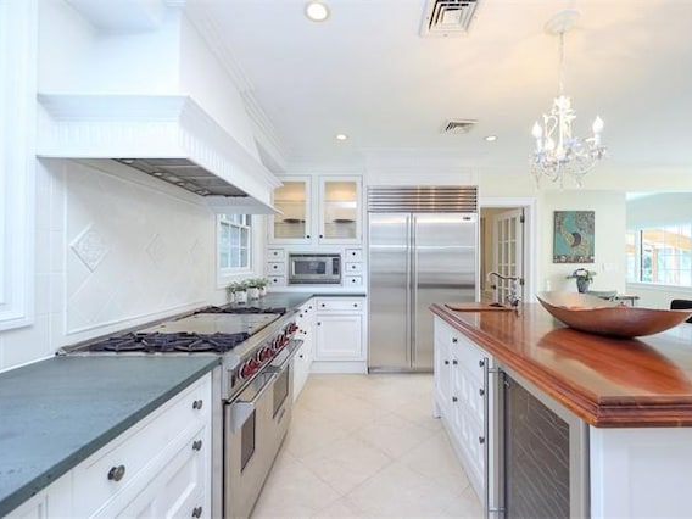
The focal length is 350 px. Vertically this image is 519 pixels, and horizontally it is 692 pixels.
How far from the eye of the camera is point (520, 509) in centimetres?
134

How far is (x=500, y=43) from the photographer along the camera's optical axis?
1904mm

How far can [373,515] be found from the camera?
1795mm

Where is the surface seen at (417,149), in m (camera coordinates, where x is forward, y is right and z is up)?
(3.83, 0.78, 1.20)

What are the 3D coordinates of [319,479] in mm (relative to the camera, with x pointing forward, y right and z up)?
(2105, -151, -1299)

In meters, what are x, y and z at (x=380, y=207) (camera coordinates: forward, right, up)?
(4.13, 0.41, 0.60)

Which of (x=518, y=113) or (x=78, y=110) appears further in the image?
(x=518, y=113)

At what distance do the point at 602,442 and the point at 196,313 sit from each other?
238cm

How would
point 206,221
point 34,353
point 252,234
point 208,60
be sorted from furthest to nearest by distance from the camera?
point 252,234
point 206,221
point 208,60
point 34,353

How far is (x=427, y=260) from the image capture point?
4.09 m

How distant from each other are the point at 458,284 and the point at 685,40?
108 inches

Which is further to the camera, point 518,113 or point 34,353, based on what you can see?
point 518,113

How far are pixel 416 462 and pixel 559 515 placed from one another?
134cm

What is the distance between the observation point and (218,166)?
184cm

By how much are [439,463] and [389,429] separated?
54cm

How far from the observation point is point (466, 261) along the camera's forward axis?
161 inches

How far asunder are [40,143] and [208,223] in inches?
57.9

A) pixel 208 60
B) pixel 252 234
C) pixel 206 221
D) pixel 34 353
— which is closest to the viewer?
pixel 34 353

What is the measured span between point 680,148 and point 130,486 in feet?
17.6

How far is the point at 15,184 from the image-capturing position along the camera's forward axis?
1.32 meters

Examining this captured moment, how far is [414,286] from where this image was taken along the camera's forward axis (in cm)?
410

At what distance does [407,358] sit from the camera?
13.5 feet

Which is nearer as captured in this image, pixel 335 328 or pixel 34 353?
pixel 34 353
